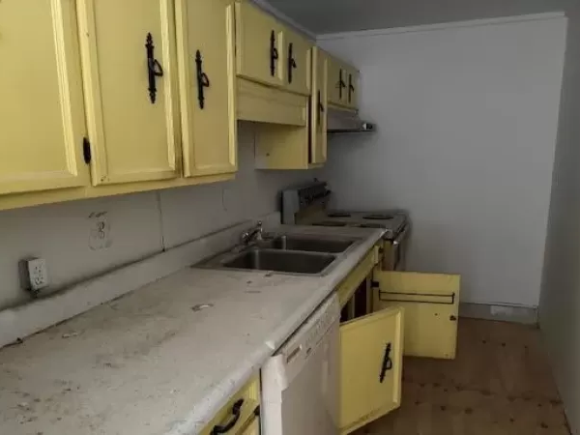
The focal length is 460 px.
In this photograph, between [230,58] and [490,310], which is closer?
[230,58]

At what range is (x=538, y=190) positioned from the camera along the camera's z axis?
11.8ft

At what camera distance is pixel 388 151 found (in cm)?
388

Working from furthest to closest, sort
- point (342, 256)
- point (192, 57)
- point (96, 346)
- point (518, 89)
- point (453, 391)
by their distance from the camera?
point (518, 89) → point (453, 391) → point (342, 256) → point (192, 57) → point (96, 346)

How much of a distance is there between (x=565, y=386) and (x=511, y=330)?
3.62 ft

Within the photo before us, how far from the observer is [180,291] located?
5.51 feet

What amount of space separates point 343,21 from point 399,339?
2371mm

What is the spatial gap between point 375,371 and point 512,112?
2.45 metres

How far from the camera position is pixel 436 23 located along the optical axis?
359cm

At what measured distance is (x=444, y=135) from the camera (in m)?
3.74

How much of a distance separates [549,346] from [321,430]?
2.12m

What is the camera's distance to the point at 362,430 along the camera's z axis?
2.35 meters

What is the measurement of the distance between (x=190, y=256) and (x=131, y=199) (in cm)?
44

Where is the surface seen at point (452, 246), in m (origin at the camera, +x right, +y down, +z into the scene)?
(1.31, 0.24, 3.84)

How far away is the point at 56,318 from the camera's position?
1.34 metres

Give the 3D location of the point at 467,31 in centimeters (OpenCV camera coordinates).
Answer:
(132, -139, 357)

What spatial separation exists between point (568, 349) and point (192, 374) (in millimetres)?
2231

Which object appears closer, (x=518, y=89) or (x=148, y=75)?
(x=148, y=75)

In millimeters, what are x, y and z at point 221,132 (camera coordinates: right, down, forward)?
(-250, -308, 1681)

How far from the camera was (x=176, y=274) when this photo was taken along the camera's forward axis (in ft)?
6.30

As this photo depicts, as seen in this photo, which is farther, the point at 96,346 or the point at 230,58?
the point at 230,58

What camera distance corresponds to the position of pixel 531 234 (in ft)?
12.0

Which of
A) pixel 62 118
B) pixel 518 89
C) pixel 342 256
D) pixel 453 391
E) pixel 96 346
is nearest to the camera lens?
pixel 62 118
